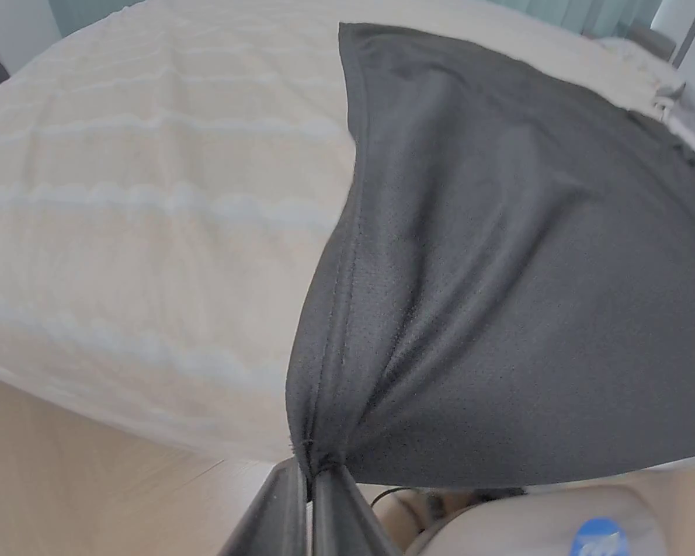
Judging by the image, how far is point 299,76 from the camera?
0.733ft

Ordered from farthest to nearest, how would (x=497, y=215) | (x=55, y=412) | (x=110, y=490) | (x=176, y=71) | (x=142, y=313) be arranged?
(x=55, y=412) → (x=110, y=490) → (x=176, y=71) → (x=497, y=215) → (x=142, y=313)

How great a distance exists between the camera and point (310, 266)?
0.123 metres

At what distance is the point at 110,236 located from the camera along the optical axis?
11.9 centimetres

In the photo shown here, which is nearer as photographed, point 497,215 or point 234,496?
point 497,215

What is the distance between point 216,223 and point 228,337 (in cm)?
5.2

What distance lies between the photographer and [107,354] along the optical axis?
11.2 centimetres

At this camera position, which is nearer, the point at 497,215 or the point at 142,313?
the point at 142,313

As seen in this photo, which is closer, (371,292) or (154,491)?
(371,292)

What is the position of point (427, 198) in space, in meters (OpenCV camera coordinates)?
(0.040, -0.039, 0.148)

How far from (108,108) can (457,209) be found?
0.265 metres

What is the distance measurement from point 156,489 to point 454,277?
55.2cm

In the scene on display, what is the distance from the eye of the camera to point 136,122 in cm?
17.0

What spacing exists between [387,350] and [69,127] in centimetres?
28.1

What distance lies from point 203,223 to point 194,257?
0.71 inches

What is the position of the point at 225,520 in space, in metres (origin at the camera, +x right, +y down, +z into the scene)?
(-0.186, 0.384, 0.365)

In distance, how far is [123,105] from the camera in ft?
0.601

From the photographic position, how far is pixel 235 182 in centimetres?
14.4

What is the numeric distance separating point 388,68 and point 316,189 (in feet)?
0.509

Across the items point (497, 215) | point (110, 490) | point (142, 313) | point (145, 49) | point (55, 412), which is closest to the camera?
point (142, 313)

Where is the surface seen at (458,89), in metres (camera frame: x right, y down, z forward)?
(0.088, -0.145, 0.211)

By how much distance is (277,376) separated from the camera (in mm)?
112

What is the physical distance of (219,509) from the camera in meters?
0.372
